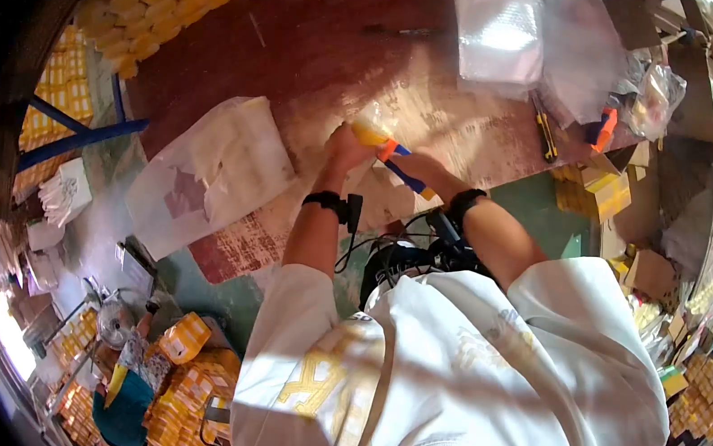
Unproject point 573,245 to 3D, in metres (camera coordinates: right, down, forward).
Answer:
(1.345, 0.129, 1.340)

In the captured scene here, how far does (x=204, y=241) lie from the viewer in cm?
82.9

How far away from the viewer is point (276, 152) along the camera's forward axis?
0.64m

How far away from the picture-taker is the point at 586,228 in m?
1.27

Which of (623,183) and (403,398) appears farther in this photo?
(623,183)

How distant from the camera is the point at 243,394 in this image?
0.737 feet

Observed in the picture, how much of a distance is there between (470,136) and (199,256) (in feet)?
3.04

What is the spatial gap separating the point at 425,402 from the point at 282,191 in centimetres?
58.5

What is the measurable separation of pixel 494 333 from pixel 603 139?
70.0 centimetres

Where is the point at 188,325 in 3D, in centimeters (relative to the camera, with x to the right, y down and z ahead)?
(-113.5, 64.5, 150.0)

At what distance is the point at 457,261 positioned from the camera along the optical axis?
48.2 cm

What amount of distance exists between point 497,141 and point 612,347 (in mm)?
595

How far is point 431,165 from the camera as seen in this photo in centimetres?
50.0

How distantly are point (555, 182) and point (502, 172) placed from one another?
847 mm

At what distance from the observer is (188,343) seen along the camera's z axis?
1.48 meters

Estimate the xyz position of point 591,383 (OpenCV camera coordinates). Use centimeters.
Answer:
(19.5, 13.7, 14.1)

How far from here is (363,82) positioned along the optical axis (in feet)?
2.03

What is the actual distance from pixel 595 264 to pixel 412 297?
267 mm

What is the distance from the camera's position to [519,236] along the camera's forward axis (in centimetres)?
33.7
